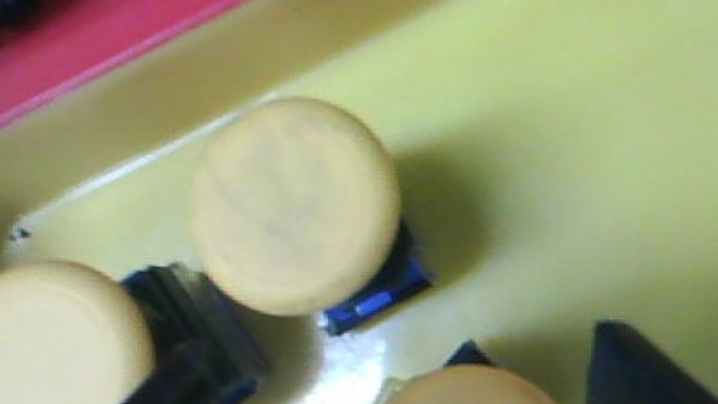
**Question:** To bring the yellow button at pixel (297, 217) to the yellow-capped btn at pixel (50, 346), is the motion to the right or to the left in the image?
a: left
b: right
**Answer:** a

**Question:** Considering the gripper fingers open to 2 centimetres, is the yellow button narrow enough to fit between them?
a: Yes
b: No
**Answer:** b

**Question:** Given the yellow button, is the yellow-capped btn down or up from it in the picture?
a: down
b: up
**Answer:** a

